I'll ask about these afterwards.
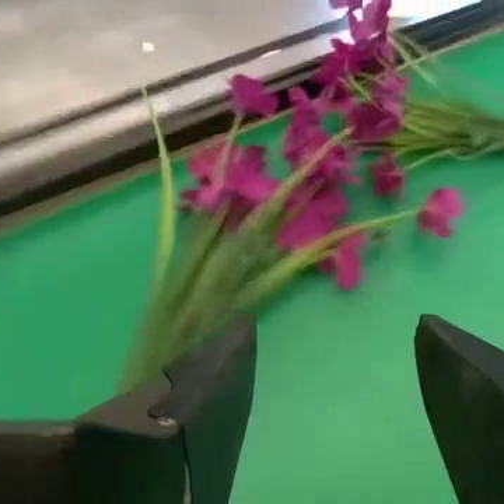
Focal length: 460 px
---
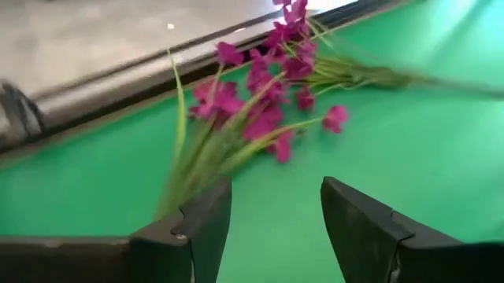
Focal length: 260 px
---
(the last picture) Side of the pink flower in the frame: right.
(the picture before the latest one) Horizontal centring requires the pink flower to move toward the left.
